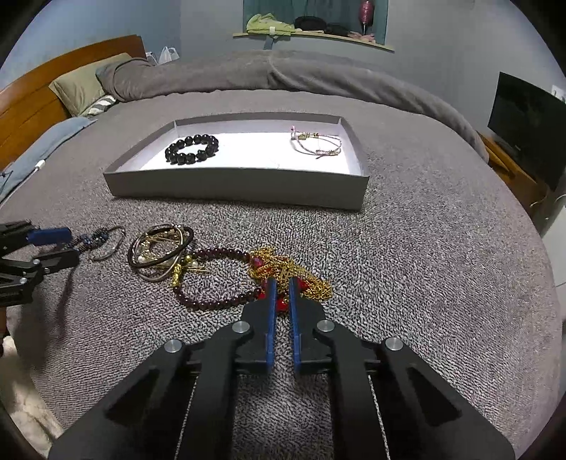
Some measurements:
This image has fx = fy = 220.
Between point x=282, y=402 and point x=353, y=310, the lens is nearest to point x=282, y=402.
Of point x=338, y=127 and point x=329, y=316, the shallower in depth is point x=329, y=316.
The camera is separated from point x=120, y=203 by 204 mm.
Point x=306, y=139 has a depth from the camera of 302 mm.
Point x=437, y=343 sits 110 mm from the camera.
